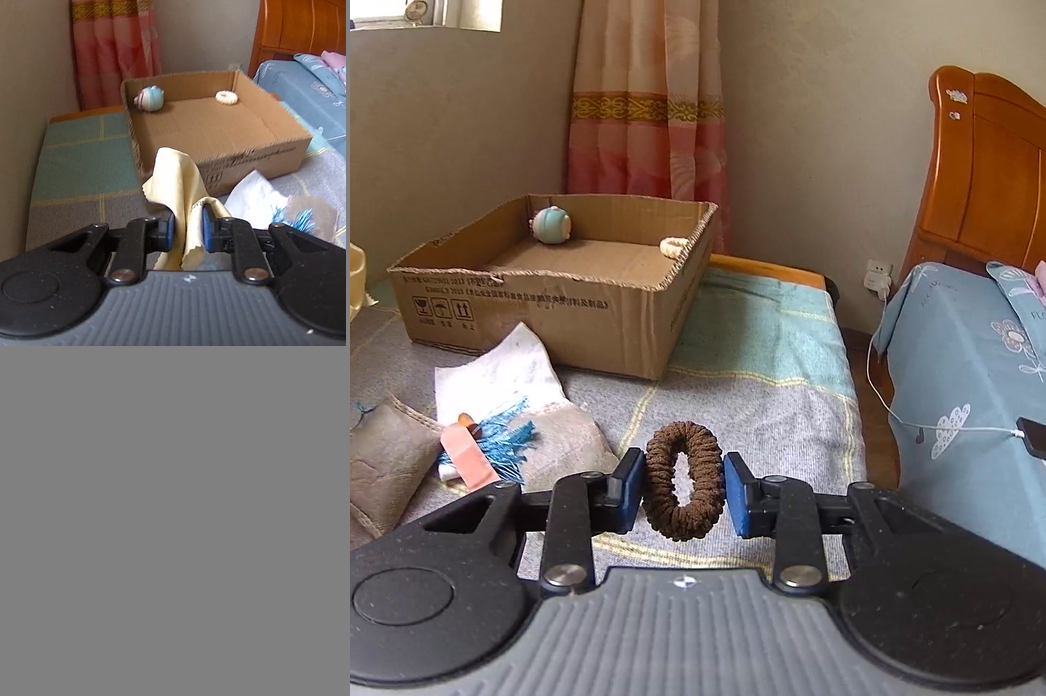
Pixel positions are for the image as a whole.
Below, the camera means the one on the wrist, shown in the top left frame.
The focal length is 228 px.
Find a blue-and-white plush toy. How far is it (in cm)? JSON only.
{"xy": [150, 98], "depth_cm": 39.8}
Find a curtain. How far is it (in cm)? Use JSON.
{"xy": [114, 29], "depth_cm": 66.5}
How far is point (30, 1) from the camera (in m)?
0.28
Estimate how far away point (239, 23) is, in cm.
114.7
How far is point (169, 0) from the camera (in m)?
0.97
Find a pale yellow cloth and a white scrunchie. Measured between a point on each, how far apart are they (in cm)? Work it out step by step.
Pale yellow cloth: pixel (175, 181), depth ~ 14.4 cm
White scrunchie: pixel (226, 98), depth ~ 46.1 cm
Gap across the image ~ 16.0 cm
Depth gap = 46.1 - 14.4 = 31.7 cm
Total distance = sqrt(gap across the image**2 + depth gap**2) = sqrt(16.0**2 + 31.7**2) = 35.5 cm
